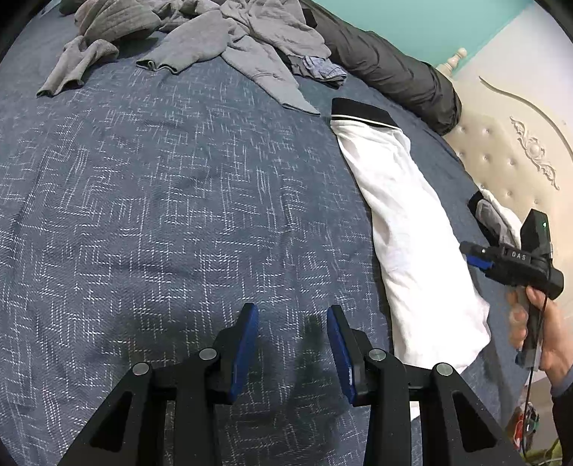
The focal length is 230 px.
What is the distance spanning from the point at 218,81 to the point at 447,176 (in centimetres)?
69.4

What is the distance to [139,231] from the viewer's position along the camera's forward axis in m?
0.106

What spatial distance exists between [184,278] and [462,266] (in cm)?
32.0

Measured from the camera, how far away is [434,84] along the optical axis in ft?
2.453

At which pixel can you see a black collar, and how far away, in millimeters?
[360, 111], 269 millimeters

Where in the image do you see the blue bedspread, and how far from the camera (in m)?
[170, 202], 0.123 m

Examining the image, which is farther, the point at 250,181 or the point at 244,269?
the point at 250,181

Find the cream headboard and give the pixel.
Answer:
[524,149]

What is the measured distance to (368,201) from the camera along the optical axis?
221mm

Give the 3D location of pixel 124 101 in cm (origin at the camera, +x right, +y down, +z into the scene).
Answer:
(-13.7, -11.4, 13.7)

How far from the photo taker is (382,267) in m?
0.182

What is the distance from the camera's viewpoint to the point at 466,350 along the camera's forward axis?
183 mm

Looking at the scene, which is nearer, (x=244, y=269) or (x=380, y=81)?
(x=244, y=269)

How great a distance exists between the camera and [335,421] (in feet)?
0.342

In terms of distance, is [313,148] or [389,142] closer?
[313,148]

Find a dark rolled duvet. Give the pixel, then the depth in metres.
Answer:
[388, 74], 0.706 metres

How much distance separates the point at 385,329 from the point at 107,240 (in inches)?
7.89

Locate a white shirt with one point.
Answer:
(407,225)

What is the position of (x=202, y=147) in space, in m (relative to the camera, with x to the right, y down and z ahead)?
(-0.062, -0.064, 0.156)

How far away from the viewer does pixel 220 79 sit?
0.738 ft

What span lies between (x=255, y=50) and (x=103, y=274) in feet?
1.526

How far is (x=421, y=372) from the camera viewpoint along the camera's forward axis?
0.207 ft
